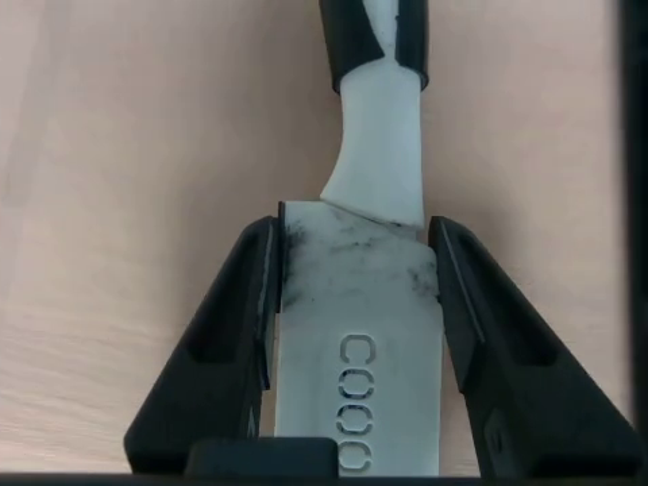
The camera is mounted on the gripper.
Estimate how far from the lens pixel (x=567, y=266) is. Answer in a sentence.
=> From where the picture was taken, pixel (x=567, y=266) is about 159 millimetres away.
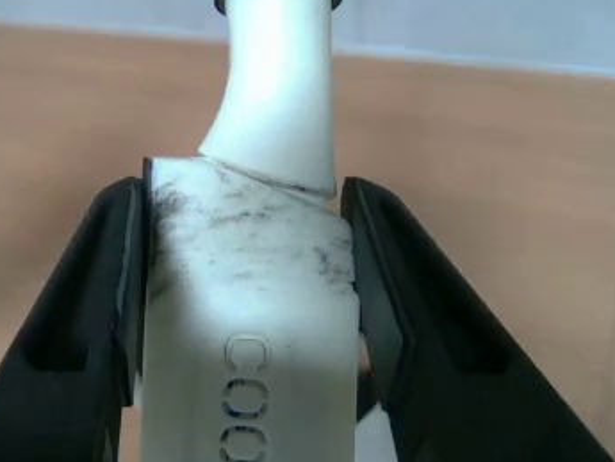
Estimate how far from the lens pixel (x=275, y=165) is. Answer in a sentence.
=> From where the picture was taken, pixel (x=275, y=165) is about 129 millimetres away.
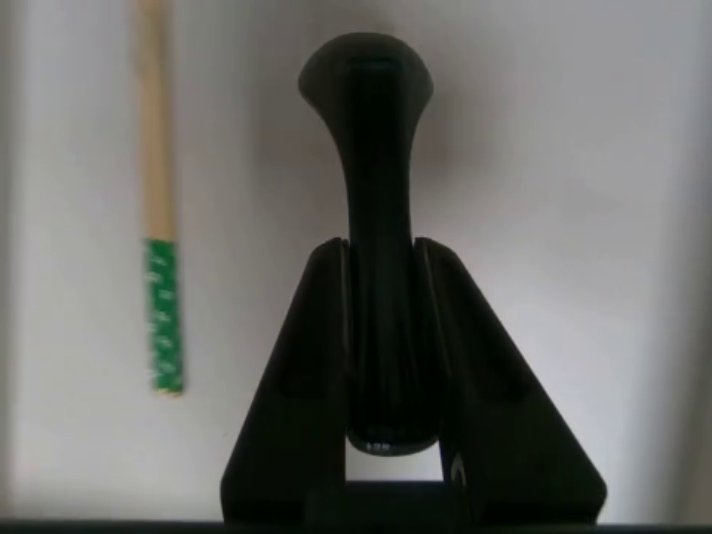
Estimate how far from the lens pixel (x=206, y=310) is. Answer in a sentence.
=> From where the picture was taken, pixel (x=206, y=310) is about 236 millimetres away.
